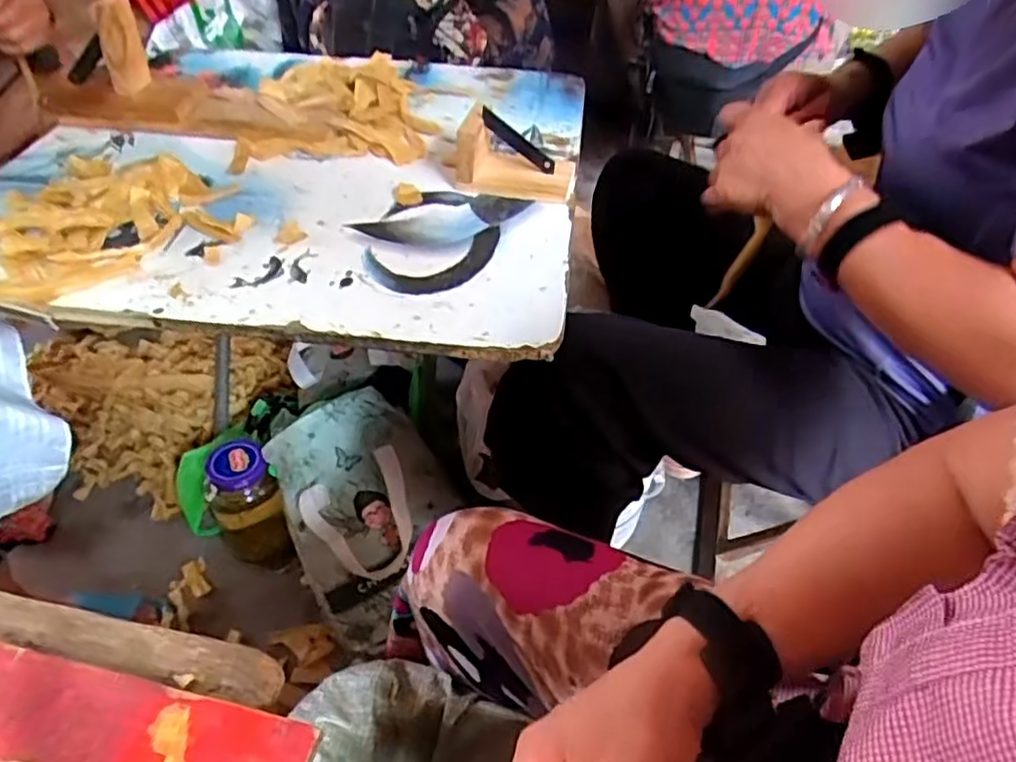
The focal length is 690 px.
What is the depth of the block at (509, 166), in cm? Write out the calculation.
Opposite edges: (458, 129), (570, 199)
Physical size ≈ 13.5 cm
Size in pixels = √((570 - 458)² + (199 - 129)²) = 132 px
Distance = focal length · physical size / size in pixels = 690 · 13.5 / 132 = 70.6 cm
